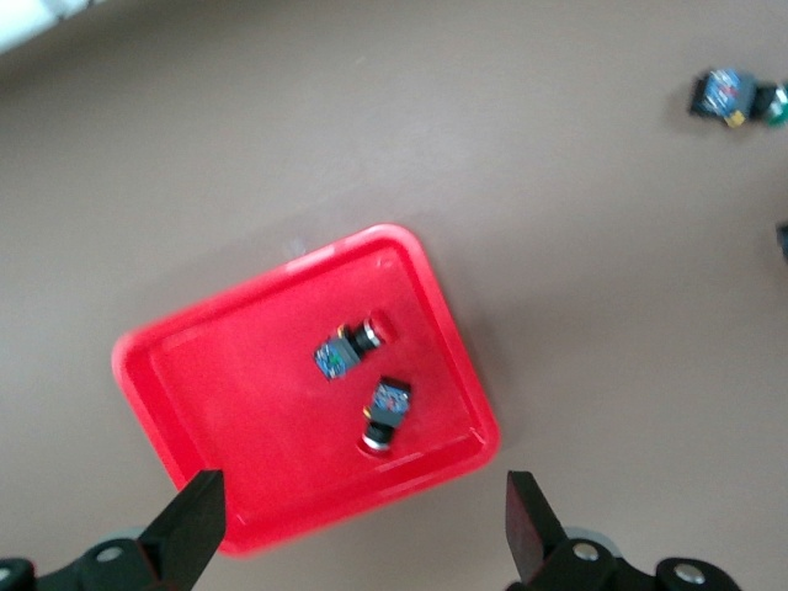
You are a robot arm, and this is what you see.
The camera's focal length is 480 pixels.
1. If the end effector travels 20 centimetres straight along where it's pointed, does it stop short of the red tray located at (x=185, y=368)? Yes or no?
yes
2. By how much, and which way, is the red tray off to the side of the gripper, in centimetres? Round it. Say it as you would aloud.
left twenty-one centimetres
